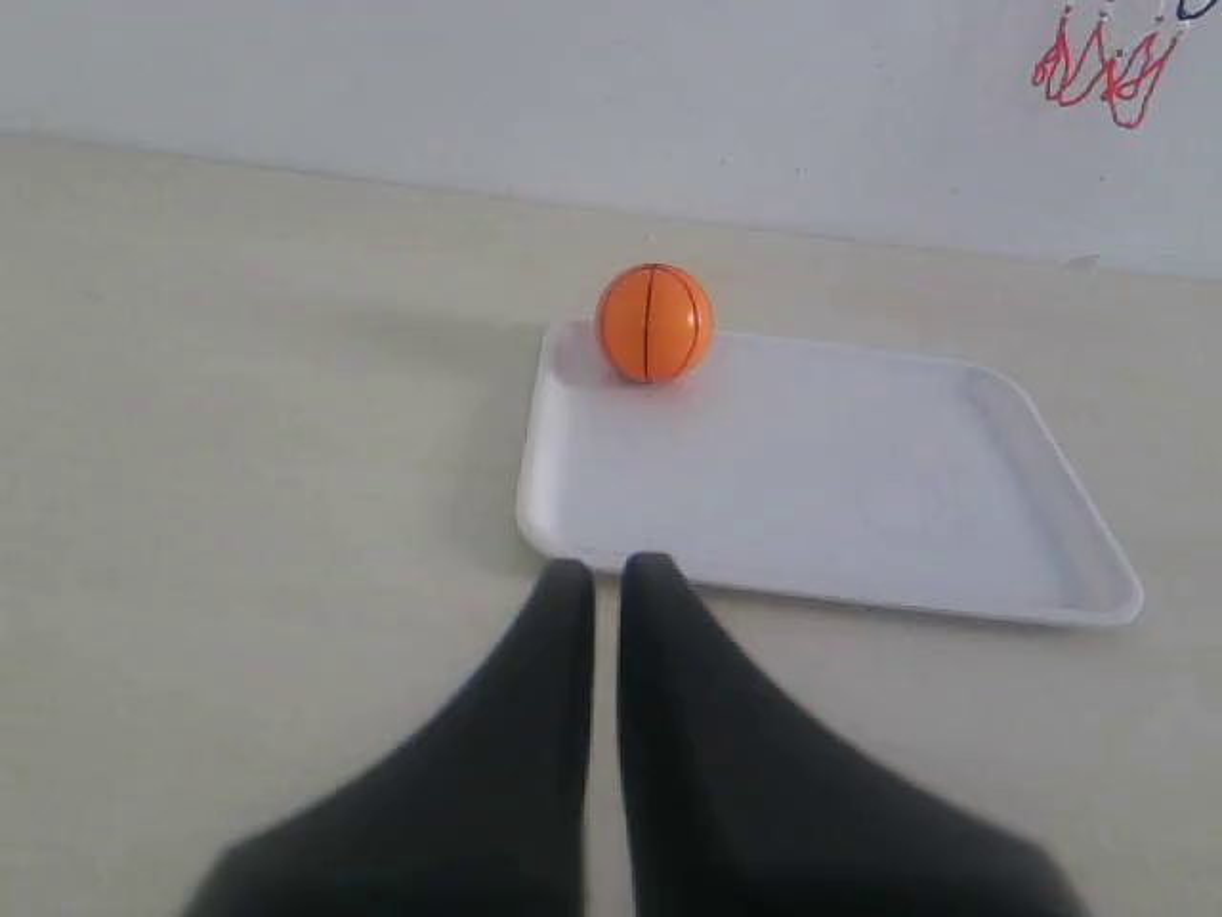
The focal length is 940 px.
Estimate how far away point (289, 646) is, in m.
0.33
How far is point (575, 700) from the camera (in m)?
0.08
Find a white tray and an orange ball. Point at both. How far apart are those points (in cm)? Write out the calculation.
White tray: pixel (860, 495), depth ≈ 43.5 cm
Orange ball: pixel (653, 321), depth ≈ 45.3 cm
Gap in the image plane ≈ 12.5 cm
Depth gap = 45.3 - 43.5 = 1.8 cm
Straight-line distance = sqrt(gap in the image plane^2 + depth gap^2) = sqrt(12.5^2 + 1.8^2) = 12.6 cm
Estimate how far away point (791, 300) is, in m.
0.59
